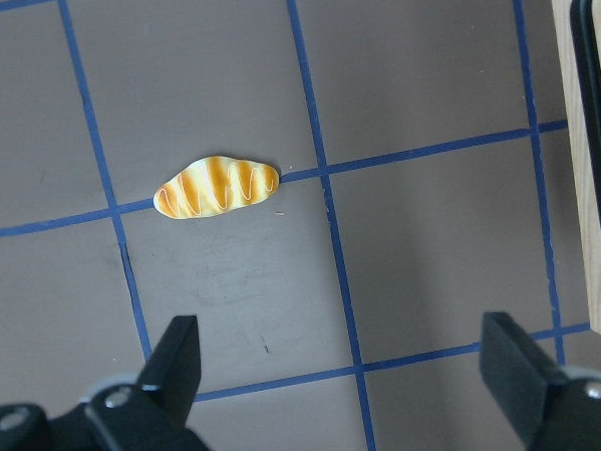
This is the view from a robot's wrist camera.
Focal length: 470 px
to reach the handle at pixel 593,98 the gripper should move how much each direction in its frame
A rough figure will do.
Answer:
0.17 m to the right, 0.08 m up and 0.17 m forward.
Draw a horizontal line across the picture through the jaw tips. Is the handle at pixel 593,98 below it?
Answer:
No.
